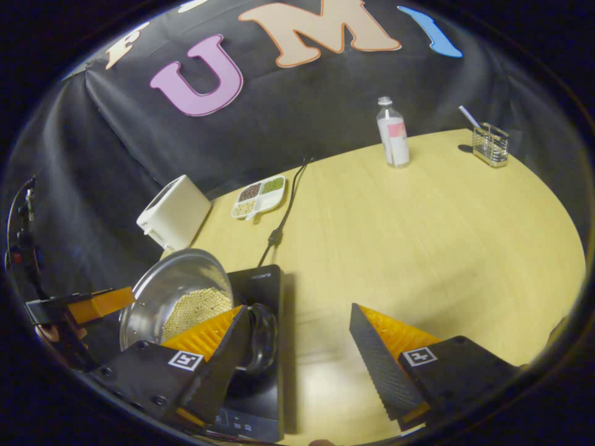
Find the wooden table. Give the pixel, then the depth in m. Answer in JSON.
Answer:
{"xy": [427, 235], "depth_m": 0.268}

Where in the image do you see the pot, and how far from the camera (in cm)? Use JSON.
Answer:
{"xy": [172, 284], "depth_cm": 31.0}

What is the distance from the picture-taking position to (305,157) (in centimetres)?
57.5

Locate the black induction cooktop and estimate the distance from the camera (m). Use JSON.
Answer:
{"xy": [263, 282], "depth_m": 0.271}

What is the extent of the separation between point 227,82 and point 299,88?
7.44 inches

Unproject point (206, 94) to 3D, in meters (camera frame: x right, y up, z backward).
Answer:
(-0.242, 0.390, -0.383)

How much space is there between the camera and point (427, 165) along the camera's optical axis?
0.38 meters

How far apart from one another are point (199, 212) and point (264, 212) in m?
0.23

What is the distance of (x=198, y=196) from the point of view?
54.8 centimetres

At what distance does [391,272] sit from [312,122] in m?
0.47

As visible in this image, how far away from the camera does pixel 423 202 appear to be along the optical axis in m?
0.31

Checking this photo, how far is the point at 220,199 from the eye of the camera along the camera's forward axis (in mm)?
626

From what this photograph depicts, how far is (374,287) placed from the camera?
25.0cm

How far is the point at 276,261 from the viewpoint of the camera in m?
0.36

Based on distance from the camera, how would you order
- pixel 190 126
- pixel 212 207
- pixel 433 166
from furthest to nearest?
pixel 212 207, pixel 190 126, pixel 433 166

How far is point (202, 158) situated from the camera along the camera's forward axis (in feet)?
1.79

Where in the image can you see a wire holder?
(489, 145)

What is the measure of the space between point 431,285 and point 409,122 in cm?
52.8

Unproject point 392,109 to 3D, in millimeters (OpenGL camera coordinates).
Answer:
(194, 267, -313)

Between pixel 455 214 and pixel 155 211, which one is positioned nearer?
pixel 455 214

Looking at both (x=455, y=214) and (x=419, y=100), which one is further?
(x=419, y=100)
